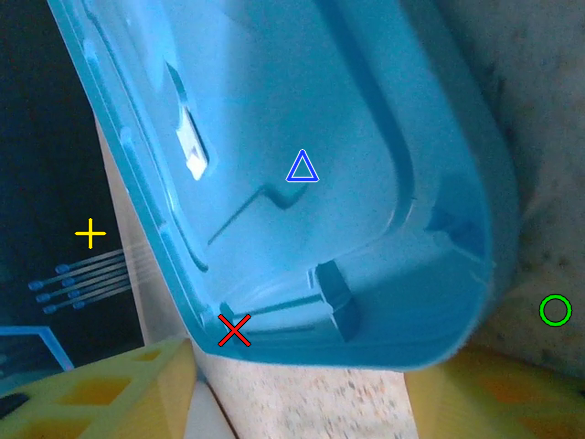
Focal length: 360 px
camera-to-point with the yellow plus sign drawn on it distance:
50.9 centimetres
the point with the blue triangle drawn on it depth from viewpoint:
10.7 centimetres
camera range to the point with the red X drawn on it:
20.3 centimetres
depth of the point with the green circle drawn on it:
6.5 centimetres
